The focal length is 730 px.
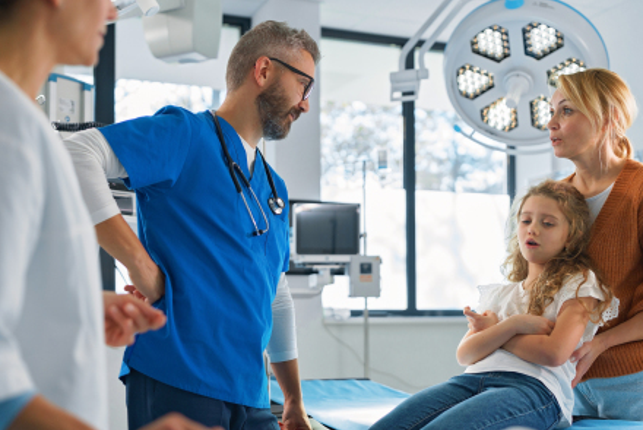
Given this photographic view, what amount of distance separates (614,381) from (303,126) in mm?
3125

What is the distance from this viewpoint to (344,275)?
4.82m

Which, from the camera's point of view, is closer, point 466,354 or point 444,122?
point 466,354

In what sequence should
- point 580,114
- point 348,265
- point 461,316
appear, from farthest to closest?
point 461,316 → point 348,265 → point 580,114

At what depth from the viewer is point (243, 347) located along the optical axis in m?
1.72

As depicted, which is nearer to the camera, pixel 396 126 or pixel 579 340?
pixel 579 340

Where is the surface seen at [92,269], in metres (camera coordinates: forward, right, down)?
(0.88, -0.27, 0.07)

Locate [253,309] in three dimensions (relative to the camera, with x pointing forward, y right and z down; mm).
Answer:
(1733, -160, 223)

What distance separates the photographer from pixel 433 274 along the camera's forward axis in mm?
5412

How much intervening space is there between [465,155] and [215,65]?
1970 millimetres

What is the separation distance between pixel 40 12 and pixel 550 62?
1777 mm

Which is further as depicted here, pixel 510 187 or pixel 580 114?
pixel 510 187

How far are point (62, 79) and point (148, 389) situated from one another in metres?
2.38

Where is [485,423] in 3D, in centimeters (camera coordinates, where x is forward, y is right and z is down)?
(166, 38, 48)

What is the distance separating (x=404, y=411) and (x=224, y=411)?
0.48m

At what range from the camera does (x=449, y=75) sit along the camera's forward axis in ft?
7.71

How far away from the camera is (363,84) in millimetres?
5402

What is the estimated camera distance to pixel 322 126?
5.17 metres

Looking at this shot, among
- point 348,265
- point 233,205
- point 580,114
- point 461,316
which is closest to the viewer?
point 233,205

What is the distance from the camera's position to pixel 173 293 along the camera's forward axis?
167 cm

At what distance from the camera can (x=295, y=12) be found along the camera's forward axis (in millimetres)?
4751

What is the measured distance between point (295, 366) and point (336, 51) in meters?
3.65

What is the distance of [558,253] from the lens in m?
2.00
